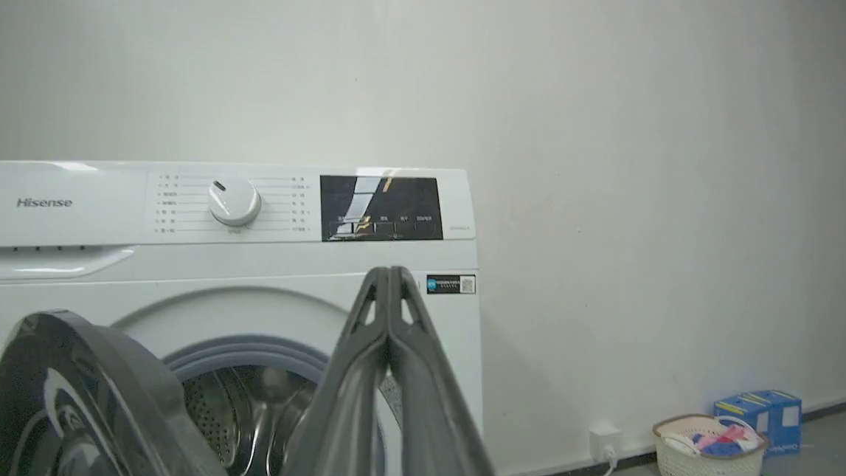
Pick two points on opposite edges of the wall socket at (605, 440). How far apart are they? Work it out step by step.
Physical span ≈ 11.9 cm
Edges: (605, 421), (605, 461)
Apparent span = 461 - 421 = 40 px
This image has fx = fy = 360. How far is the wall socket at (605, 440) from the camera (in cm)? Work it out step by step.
Depth = focal length * physical span / apparent span = 360 * 11.9 / 40 = 107.1 cm
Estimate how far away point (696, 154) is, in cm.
116.9
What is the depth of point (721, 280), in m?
1.19
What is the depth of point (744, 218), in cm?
120.9
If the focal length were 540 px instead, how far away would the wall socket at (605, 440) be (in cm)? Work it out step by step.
Depth = focal length * physical span / apparent span = 540 * 11.9 / 40 = 160.7 cm
